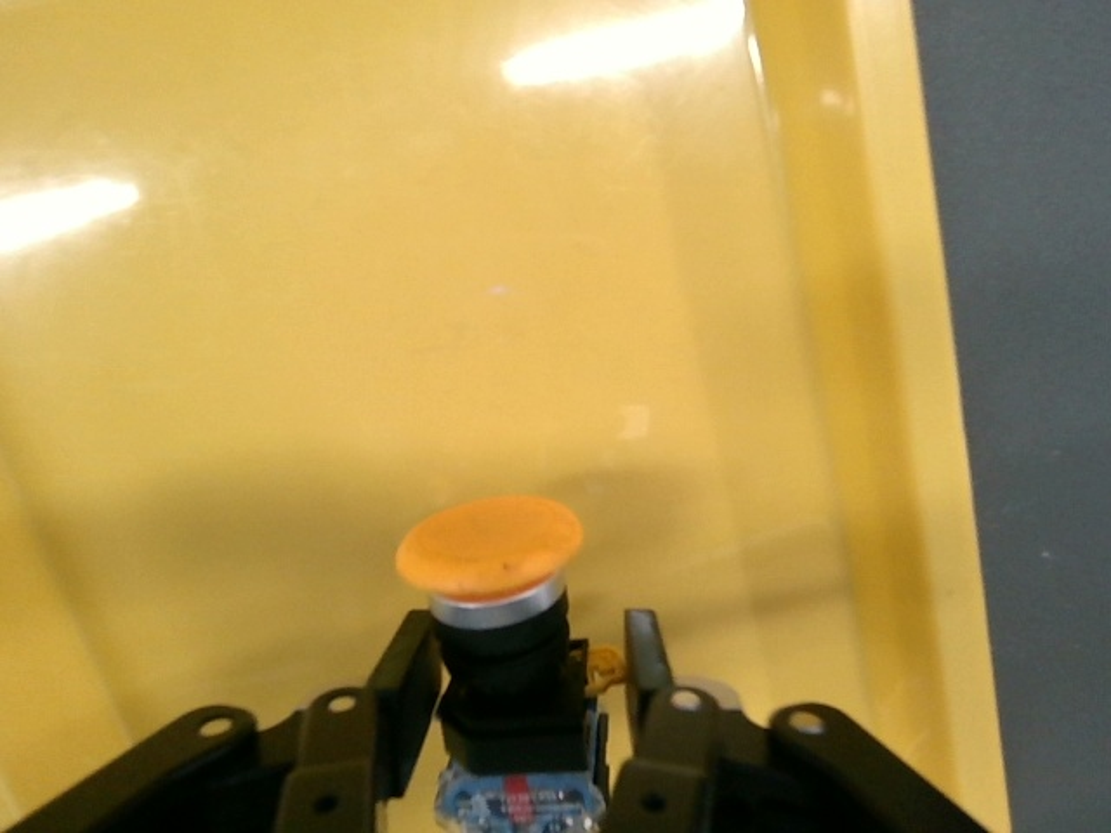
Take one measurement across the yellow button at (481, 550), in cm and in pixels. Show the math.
Actual span: about 3.8 cm
Edge pixels: (397, 559), (582, 540)
Apparent span = sqrt((582 - 397)^2 + (559 - 540)^2) = 186 px
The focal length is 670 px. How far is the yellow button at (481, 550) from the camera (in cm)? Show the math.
Distance = focal length * actual span / apparent span = 670 * 3.8 / 186 = 13.7 cm
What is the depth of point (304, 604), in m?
0.188
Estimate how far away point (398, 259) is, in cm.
17.1
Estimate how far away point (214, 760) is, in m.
0.101
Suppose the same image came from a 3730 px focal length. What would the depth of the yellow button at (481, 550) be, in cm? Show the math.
Distance = focal length * actual span / apparent span = 3730 * 3.8 / 186 = 76.2 cm
